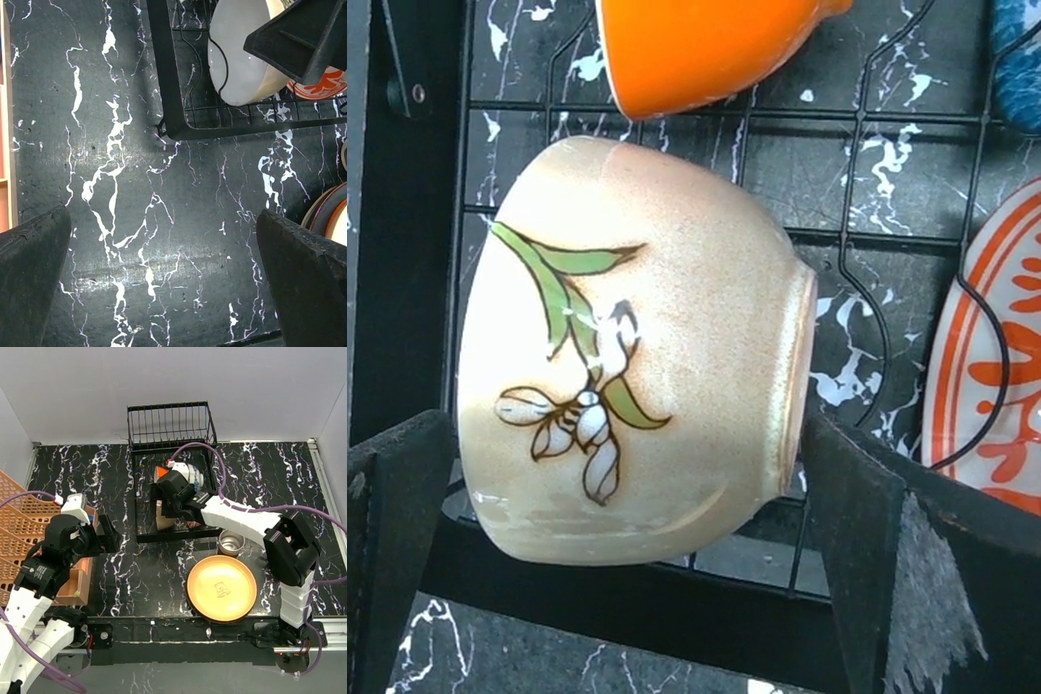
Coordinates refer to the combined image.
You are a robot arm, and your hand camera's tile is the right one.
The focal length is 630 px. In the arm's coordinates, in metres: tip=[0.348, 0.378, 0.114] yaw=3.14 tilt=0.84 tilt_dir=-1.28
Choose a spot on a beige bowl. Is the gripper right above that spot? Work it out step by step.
Beige bowl: pixel (622, 318)
Spot straight below the gripper: (624, 427)
Error right in the picture ≈ 0.009 m
Error up in the picture ≈ 0.026 m
Picture right, in the arm's axes = (cos(yaw), sin(yaw)) = (cos(3.14), sin(3.14)) = (-1.000, 0.002)
Picture up, in the arm's axes = (-sin(yaw), cos(yaw)) = (-0.002, -1.000)
Move = error right × picture right + error up × picture up = 0.009 × (-1.000, 0.002) + 0.026 × (-0.002, -1.000) = (-0.009, -0.026) m
Target = tip + move = (0.348, 0.378) + (-0.009, -0.026) = (0.339, 0.352) m
Length of the move = √((-0.009)² + (-0.026)²) = 0.028 m
Lined up (within 0.02 m)? 0.028 ≥ 0.02, so no
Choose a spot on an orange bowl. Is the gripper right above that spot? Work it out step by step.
Orange bowl: pixel (708, 43)
Spot straight below the gripper: (624, 427)
Error right in the picture ≈ 0.020 m
Error up in the picture ≈ 0.088 m
Picture right, in the arm's axes = (cos(yaw), sin(yaw)) = (cos(3.14), sin(3.14)) = (-1.000, 0.002)
Picture up, in the arm's axes = (-sin(yaw), cos(yaw)) = (-0.002, -1.000)
Move = error right × picture right + error up × picture up = 0.020 × (-1.000, 0.002) + 0.088 × (-0.002, -1.000) = (-0.020, -0.088) m
Target = tip + move = (0.348, 0.378) + (-0.020, -0.088) = (0.328, 0.290) m
Length of the move = √((-0.020)² + (-0.088)²) = 0.090 m
Lined up (within 0.02 m)? 0.090 ≥ 0.02, so no
